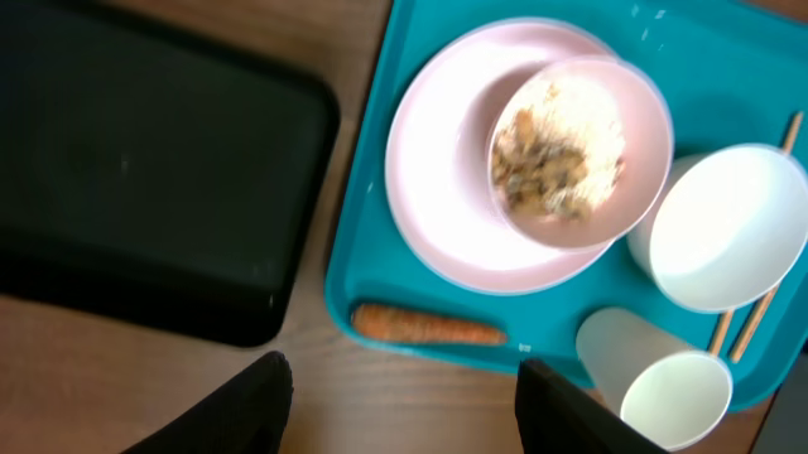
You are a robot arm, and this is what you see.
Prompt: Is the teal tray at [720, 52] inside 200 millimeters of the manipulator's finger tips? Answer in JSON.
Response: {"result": false}

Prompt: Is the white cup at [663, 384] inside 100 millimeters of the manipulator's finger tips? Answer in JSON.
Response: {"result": false}

